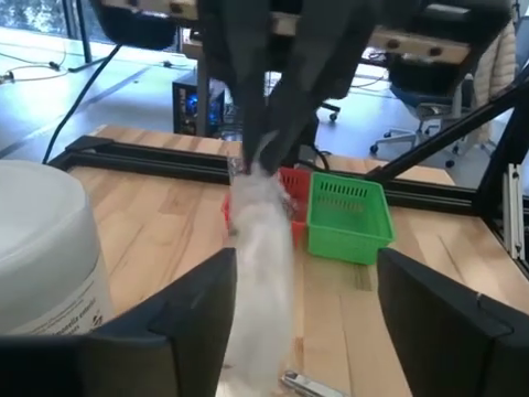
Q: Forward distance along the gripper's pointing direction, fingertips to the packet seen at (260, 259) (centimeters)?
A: 2.5 centimeters
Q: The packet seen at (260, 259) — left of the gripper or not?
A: yes
